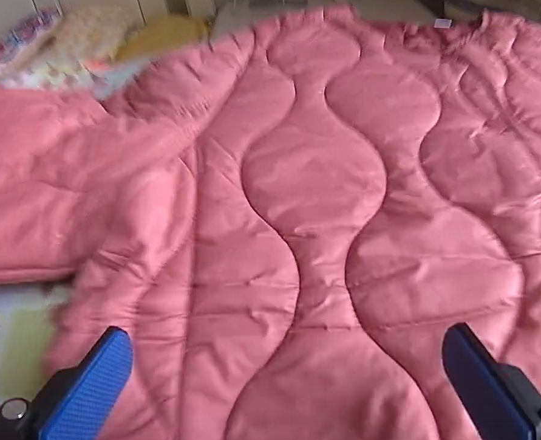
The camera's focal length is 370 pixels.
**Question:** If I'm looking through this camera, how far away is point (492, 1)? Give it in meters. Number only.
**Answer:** 0.629

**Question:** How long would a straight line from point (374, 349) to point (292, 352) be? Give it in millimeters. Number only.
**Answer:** 28

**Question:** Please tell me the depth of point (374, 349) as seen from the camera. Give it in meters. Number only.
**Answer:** 0.119

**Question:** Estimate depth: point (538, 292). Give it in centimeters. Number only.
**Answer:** 11.6

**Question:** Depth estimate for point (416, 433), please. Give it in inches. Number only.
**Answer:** 3.8

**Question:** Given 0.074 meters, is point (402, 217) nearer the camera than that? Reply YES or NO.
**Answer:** NO

